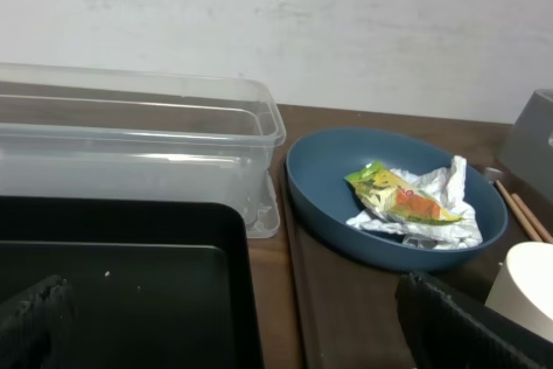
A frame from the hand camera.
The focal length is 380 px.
L/R of the small white cup seen at (552,287) w.r.t. gripper:
right
left or right the dark blue plate seen at (326,182):
right
the black tray-bin seen at (57,239) left or right of hand:
left
axial distance tip to the black tray-bin seen at (57,239) (centimeters):
18.3
